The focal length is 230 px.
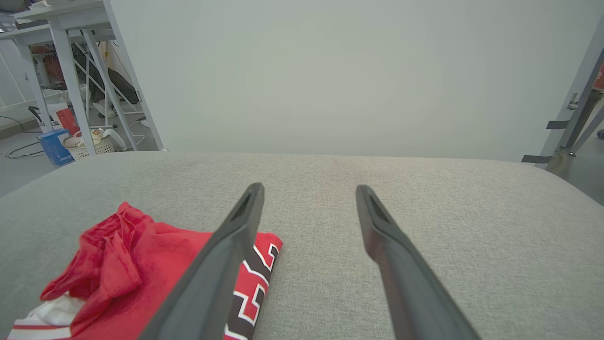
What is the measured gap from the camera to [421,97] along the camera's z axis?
522 millimetres

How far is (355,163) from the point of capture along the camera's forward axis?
404 millimetres

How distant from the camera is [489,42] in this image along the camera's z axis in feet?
1.454

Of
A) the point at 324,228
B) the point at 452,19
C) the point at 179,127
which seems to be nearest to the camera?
the point at 324,228

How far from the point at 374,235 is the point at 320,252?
0.549 ft

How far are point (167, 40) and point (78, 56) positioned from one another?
187.7 centimetres

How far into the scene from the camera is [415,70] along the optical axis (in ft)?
1.636

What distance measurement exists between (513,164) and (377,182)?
0.879 ft

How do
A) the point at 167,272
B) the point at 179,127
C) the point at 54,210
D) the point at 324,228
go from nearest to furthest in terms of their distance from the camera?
the point at 167,272
the point at 324,228
the point at 54,210
the point at 179,127

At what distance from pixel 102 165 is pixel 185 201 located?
0.289m

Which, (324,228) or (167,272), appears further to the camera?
(324,228)

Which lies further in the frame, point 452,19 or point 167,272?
point 452,19

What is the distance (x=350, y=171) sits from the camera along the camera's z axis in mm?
376

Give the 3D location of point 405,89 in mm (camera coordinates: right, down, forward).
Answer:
(237, -181, 522)

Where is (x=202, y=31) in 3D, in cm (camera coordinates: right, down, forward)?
(-24.4, -34.3, 57.2)

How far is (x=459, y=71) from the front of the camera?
1.573 ft

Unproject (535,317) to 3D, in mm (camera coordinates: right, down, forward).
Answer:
(191, 120, 177)

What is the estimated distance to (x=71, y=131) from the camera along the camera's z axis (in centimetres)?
161.8

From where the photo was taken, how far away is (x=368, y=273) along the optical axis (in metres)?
0.217

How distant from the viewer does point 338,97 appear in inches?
22.34

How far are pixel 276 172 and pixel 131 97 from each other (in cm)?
242.1

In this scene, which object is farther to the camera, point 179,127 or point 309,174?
point 179,127

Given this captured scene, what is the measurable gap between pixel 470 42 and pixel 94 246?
0.661 metres
